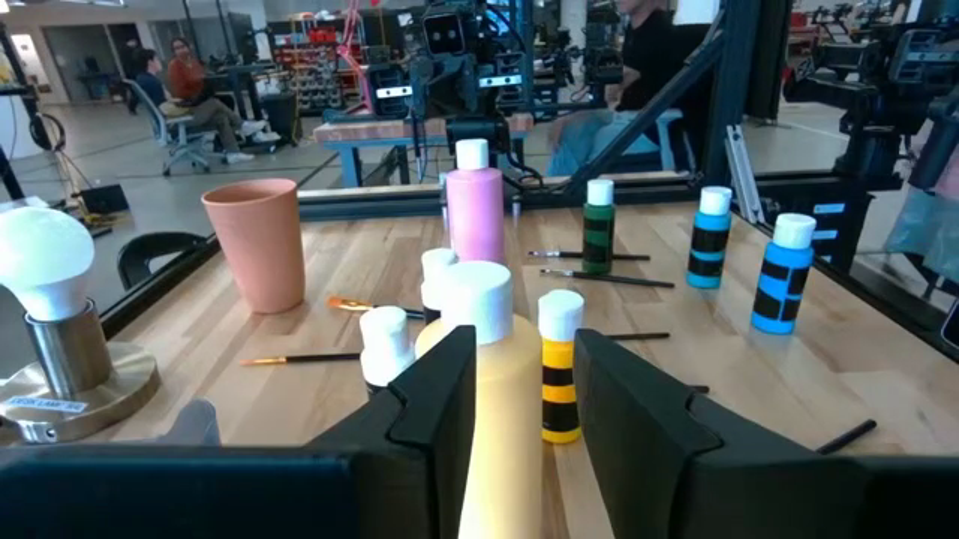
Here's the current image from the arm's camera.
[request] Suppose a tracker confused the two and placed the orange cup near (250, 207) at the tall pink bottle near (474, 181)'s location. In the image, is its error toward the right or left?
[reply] right
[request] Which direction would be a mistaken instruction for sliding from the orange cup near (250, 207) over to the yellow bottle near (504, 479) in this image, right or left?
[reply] left
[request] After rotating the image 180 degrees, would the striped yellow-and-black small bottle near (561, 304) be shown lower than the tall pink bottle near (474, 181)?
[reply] no
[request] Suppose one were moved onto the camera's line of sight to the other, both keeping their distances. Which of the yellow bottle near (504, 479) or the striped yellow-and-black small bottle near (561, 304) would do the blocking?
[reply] the yellow bottle
